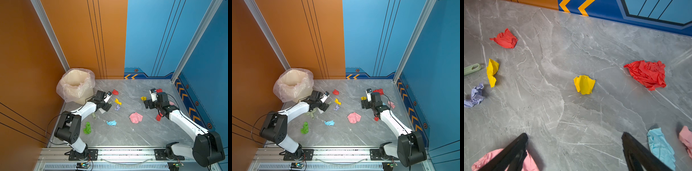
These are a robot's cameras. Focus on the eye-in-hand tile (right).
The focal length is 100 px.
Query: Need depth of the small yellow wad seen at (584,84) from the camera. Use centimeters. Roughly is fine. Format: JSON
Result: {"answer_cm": 25}
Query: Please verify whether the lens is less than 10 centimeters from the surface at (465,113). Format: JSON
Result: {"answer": false}
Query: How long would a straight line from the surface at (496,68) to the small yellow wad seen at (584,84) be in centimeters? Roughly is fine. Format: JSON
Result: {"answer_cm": 26}
